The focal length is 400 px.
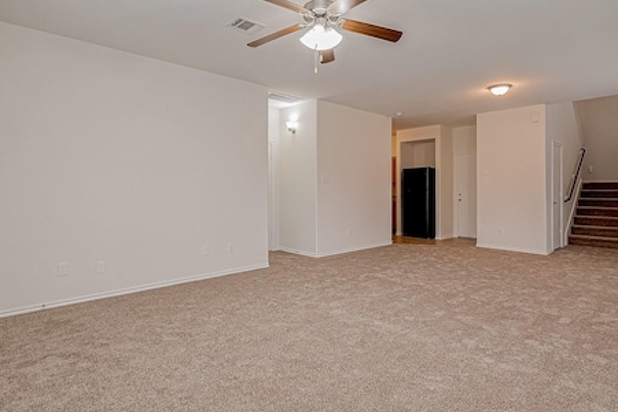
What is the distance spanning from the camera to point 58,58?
3901mm

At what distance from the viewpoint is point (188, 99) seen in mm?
4848

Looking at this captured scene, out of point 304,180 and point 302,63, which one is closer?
point 302,63

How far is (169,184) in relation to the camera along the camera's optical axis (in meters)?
4.72

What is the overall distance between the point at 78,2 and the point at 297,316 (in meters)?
3.16

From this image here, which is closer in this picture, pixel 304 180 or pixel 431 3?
pixel 431 3

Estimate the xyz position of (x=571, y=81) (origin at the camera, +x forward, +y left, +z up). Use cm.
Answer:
(514, -357, 169)

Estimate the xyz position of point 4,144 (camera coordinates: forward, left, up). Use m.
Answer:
(3.65, 2.73, 0.56)

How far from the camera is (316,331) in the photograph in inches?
127

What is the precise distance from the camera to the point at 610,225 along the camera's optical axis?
7.47 m

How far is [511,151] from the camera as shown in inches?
276

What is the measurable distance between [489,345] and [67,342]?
3123mm

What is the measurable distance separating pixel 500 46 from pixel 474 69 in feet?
2.63

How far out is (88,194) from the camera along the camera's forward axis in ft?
13.6

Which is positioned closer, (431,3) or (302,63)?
(431,3)

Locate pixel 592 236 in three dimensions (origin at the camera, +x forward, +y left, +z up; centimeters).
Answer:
(736, -542, -58)

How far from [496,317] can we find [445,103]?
166 inches

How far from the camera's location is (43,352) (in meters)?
2.92

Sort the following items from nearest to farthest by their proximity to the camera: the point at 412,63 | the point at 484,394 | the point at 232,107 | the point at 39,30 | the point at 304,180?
the point at 484,394 → the point at 39,30 → the point at 412,63 → the point at 232,107 → the point at 304,180

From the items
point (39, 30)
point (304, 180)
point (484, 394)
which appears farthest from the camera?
point (304, 180)

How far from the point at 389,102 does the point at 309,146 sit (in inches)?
60.5

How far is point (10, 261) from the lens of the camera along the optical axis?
371cm

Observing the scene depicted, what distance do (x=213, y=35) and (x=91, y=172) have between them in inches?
74.2
